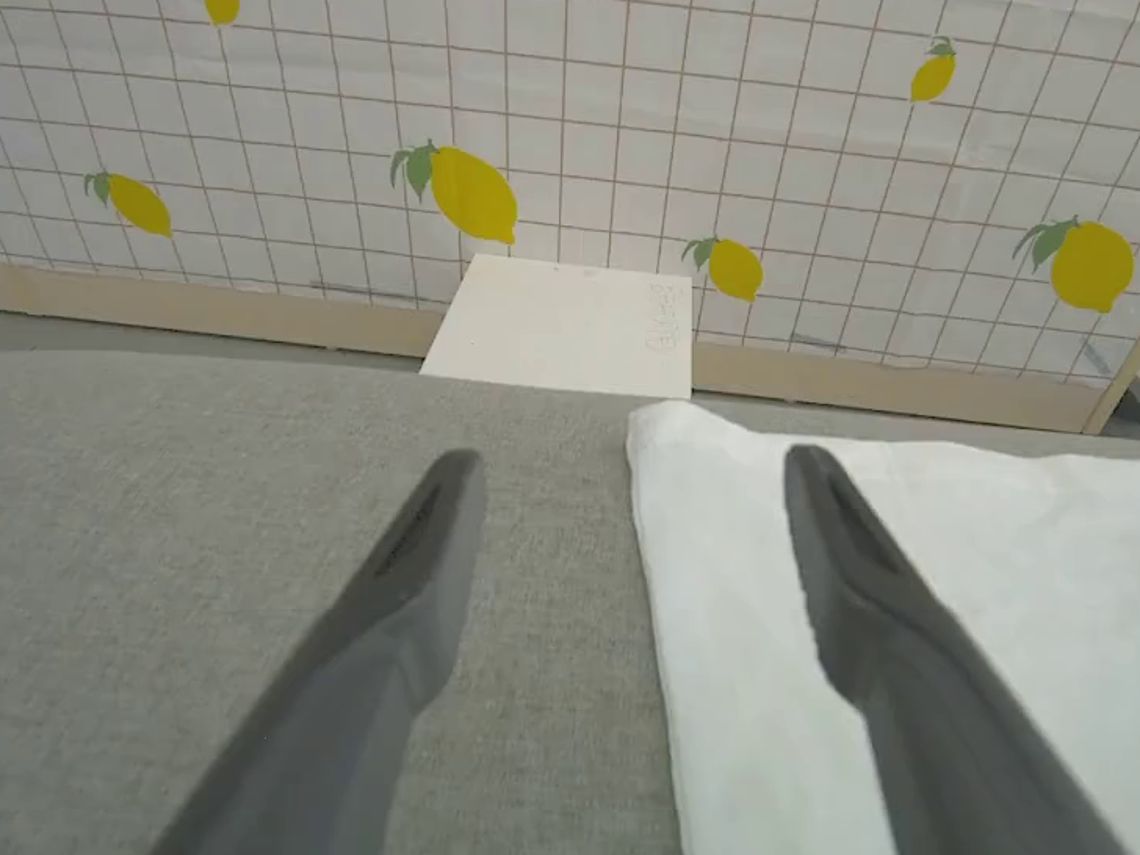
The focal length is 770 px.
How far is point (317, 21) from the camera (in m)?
0.644
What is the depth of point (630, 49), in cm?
63.9
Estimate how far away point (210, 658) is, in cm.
18.5
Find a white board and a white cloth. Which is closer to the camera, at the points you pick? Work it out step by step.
White board: at (564, 331), depth: about 68.7 cm
White cloth: at (1096, 696), depth: about 18.6 cm
Depths: 18.6 < 68.7
Closer: white cloth
